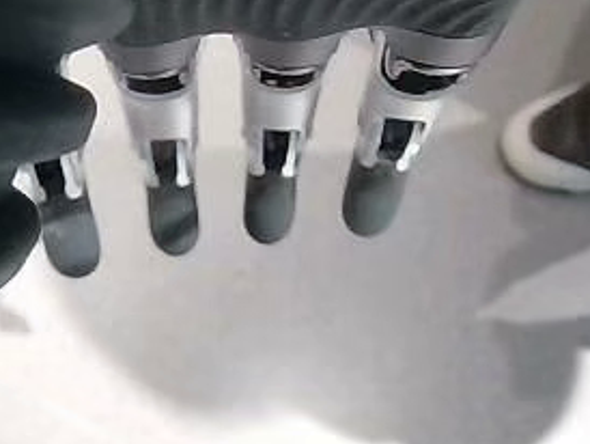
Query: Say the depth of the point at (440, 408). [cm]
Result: 53.8
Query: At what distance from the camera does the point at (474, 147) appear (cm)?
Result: 61.8
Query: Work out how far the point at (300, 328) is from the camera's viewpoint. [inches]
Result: 22.1
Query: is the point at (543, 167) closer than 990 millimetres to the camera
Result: yes
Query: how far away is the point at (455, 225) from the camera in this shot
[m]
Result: 0.593
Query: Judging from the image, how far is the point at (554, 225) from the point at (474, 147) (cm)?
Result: 9.5
